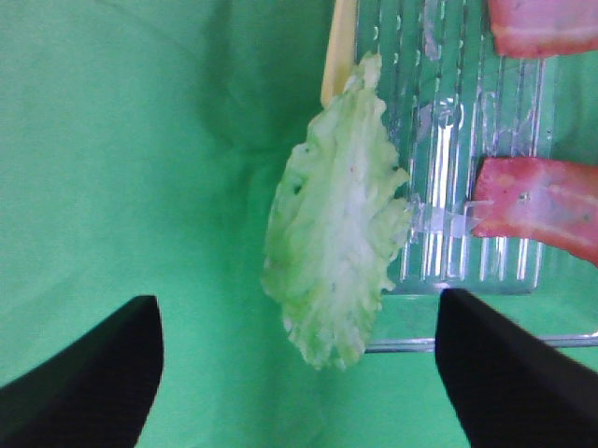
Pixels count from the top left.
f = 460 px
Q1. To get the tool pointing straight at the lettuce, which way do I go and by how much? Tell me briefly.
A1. Correction is 1.7 centimeters to the right and 0.4 centimeters up.

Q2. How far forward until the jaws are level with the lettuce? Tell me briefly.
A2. That'd be 5.7 centimeters.

